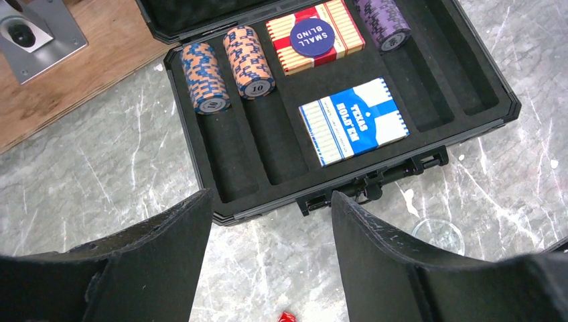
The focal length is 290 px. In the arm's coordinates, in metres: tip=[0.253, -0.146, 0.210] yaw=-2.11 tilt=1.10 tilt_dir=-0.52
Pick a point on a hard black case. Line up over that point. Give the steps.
Hard black case: at (249, 143)
Spot straight below the gripper: (283, 213)
Offset right in the picture ≈ -0.033 m
Offset up in the picture ≈ 0.067 m
Picture right, in the arm's axes = (cos(yaw), sin(yaw)) = (cos(-2.11), sin(-2.11)) = (-0.513, -0.858)
Picture up, in the arm's axes = (-sin(yaw), cos(yaw)) = (0.858, -0.513)
Move = offset right × picture right + offset up × picture up = -0.033 × (-0.513, -0.858) + 0.067 × (0.858, -0.513) = (0.074, -0.006) m
New position = tip + move = (0.253, -0.146) + (0.074, -0.006) = (0.327, -0.152) m
Length of the move = √(0.074² + (-0.006)²) = 0.074 m
Lined up before the move (within 0.02 m)? 0.074 ≥ 0.02, so no
